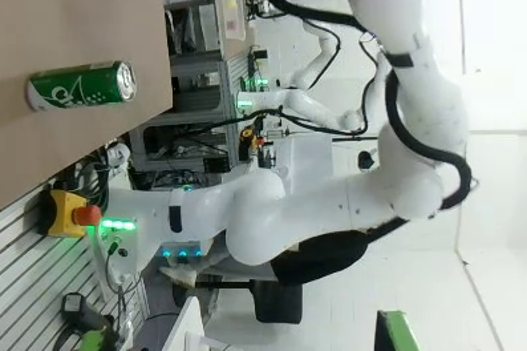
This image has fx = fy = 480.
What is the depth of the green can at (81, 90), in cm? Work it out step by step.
True span ≈ 4.9 cm
Edge pixels: (78, 66), (83, 106)
Apparent span = √((83 − 78)² + (106 − 66)²) = 40 px
Depth = focal length × true span / apparent span = 480 × 4.9 / 40 = 58.8 cm
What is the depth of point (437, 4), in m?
3.708
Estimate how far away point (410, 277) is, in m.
4.168
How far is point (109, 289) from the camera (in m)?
1.051
